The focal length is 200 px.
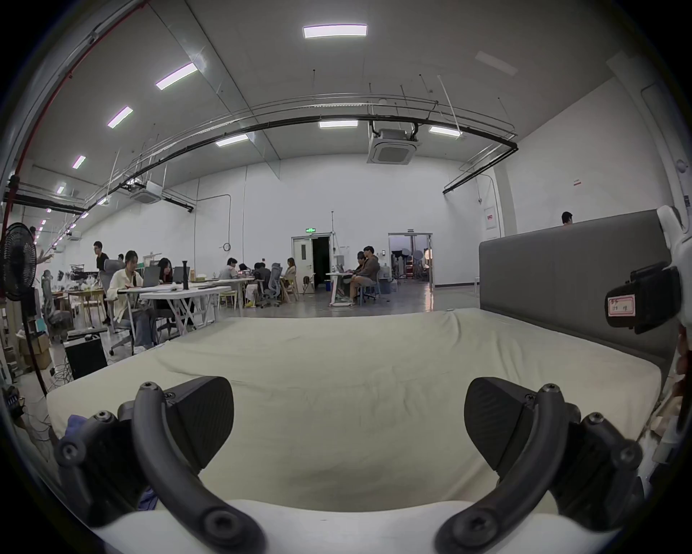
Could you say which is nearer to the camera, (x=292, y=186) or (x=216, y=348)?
(x=216, y=348)

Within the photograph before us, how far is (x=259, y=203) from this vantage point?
23.414ft

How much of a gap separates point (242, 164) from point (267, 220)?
2.80 meters

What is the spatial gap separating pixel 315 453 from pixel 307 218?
7474 millimetres

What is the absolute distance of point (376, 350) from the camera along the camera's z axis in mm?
804

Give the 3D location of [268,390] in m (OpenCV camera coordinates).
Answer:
(-0.222, 0.322, 0.502)

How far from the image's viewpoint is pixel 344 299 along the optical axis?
4930 mm

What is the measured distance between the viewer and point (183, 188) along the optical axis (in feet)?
23.13

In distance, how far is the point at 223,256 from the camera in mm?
7136

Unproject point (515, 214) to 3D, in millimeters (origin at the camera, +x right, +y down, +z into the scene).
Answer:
(6456, -2432, 5874)

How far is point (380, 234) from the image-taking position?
23.758 feet

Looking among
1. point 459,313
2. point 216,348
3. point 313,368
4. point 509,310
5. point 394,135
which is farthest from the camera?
point 394,135

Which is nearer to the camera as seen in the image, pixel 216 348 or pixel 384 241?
pixel 216 348

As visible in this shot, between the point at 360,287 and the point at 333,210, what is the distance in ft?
12.41

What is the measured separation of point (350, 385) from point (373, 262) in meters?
3.98

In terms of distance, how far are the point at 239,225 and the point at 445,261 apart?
26.592 ft

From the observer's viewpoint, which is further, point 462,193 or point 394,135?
point 462,193

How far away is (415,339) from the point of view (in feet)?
2.90

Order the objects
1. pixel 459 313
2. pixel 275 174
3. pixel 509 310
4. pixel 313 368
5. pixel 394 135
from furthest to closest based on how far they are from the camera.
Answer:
pixel 275 174
pixel 394 135
pixel 459 313
pixel 509 310
pixel 313 368

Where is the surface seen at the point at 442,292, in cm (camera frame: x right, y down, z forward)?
(310.2, 47.7, 619.7)

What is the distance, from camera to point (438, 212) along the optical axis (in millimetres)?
7211

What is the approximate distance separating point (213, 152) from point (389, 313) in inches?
313.39

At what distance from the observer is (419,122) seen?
3.12 m
